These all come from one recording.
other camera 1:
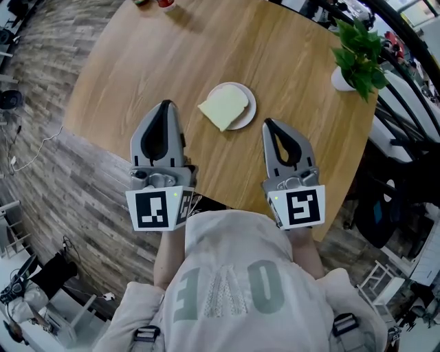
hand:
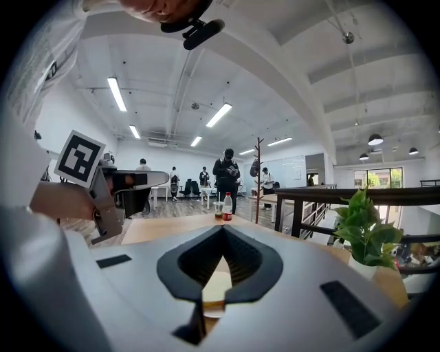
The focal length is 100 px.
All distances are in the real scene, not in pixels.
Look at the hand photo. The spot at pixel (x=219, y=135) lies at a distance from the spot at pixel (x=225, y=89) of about 9.4 ft.
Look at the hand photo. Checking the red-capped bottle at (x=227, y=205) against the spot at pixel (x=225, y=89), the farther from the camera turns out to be the spot at pixel (x=225, y=89).
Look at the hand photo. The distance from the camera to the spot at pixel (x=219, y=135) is 17.5 ft.
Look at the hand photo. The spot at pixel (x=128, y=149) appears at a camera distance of 13.8 ft.
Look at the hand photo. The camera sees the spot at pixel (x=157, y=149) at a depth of 16.1 ft.
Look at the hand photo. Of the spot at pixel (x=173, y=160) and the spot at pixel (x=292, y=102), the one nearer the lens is the spot at pixel (x=292, y=102).
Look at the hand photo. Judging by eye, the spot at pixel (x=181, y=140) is 17.3 ft from the camera.
